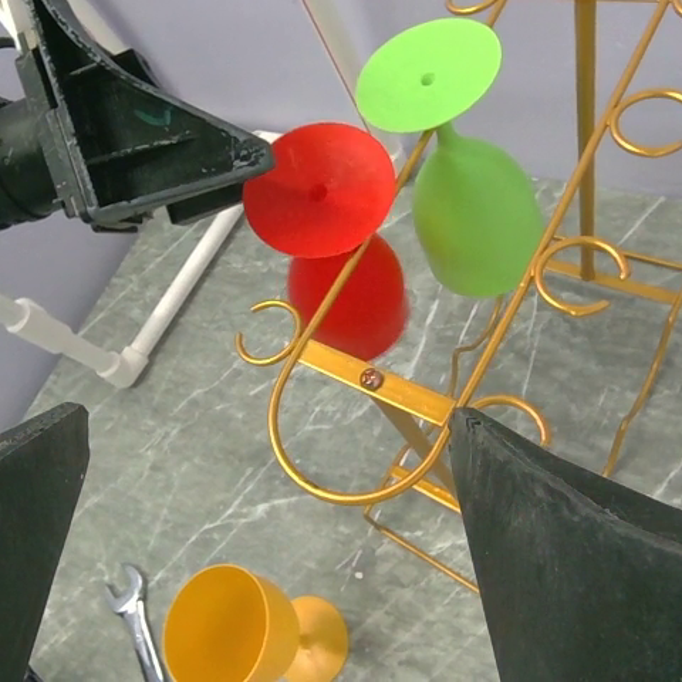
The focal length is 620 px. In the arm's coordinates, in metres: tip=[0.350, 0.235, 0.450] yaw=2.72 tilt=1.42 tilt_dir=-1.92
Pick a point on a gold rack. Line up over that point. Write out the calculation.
Gold rack: at (409, 401)
Going straight down, the gripper lands at: (517, 614)
Offset right in the picture: about 0.013 m (measured in the arm's xy plane; from this camera angle, the point appears left of the landing spot)
Offset up in the picture: about 0.043 m
Picture right, in the arm's axes = (cos(yaw), sin(yaw)) = (cos(2.72), sin(2.72)) = (-0.912, 0.409)
Picture up, in the arm's axes = (-sin(yaw), cos(yaw)) = (-0.409, -0.912)
Move = offset right * picture right + offset up * picture up = 0.013 * (-0.912, 0.409) + 0.043 * (-0.409, -0.912) = (-0.029, -0.034) m
Target = tip + move = (0.350, 0.235) + (-0.029, -0.034) = (0.321, 0.201) m
Distance to move = sqrt((-0.029)^2 + (-0.034)^2) = 0.045 m
Already lined up (within 0.02 m)? 0.045 >= 0.02, so no
